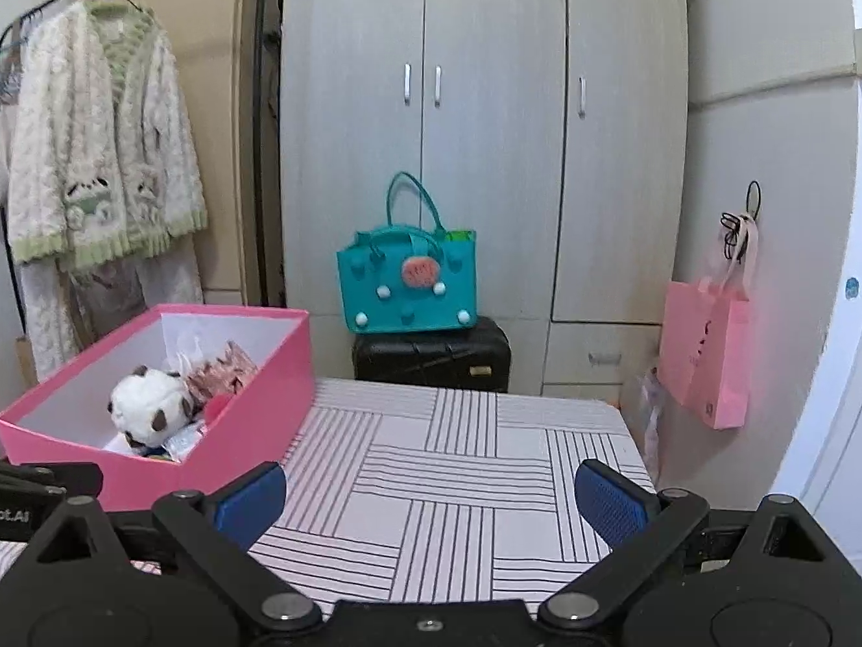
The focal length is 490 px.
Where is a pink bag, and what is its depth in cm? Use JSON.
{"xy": [704, 344], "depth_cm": 92.0}
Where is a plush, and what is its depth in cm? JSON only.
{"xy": [148, 405], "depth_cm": 38.6}
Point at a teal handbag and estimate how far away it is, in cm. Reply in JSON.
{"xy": [407, 279], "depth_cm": 101.3}
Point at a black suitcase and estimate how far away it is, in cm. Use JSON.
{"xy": [432, 356], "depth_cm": 105.9}
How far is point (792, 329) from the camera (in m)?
0.684
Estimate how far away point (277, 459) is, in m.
0.437
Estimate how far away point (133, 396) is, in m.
0.385
